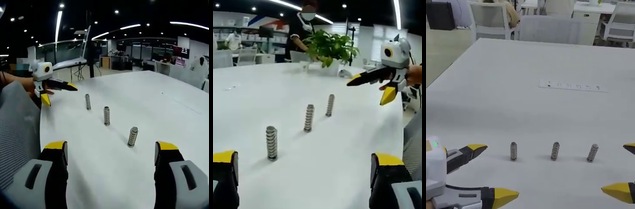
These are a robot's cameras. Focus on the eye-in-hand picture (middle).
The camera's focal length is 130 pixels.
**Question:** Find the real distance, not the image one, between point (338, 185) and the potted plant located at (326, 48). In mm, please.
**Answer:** Around 802 mm, point to point.

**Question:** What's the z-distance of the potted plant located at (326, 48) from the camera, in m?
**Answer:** 0.802 m.

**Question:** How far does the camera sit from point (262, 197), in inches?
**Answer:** 4.7 in or so.

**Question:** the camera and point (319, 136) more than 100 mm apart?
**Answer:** Yes.

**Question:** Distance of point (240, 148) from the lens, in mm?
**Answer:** Depth: 188 mm.

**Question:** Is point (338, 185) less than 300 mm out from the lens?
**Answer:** Yes.

